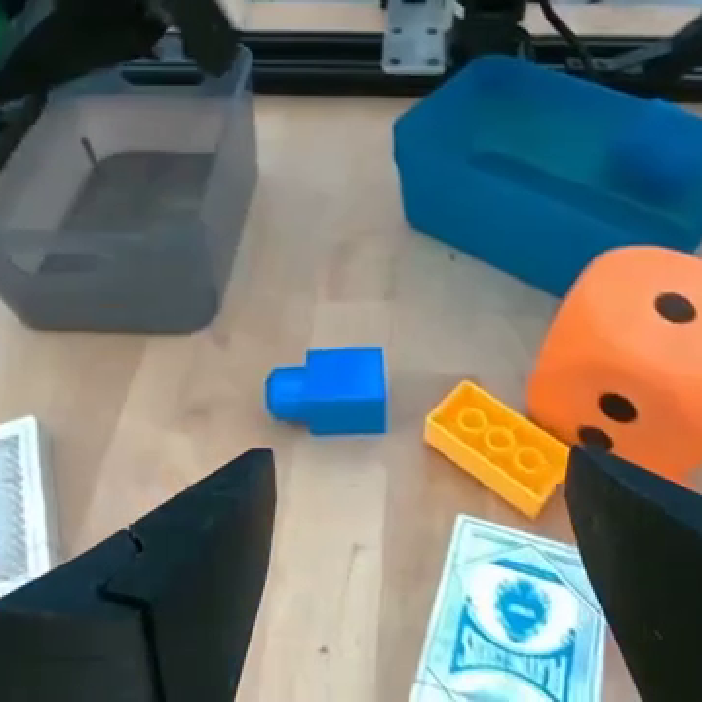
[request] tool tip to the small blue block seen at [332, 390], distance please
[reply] The gap is 19.3 cm.
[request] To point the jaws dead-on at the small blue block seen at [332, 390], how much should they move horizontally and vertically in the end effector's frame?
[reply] The sideways and vertical offset from the gripper's axis to the small blue block seen at [332, 390] is 2.3 cm to the left and 6.3 cm down.
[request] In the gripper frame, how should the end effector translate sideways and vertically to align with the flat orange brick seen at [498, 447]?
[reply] The sideways and vertical offset from the gripper's axis to the flat orange brick seen at [498, 447] is 5.5 cm to the right and 8.6 cm down.
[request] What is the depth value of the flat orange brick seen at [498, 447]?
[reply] 29.8 cm, roughly.
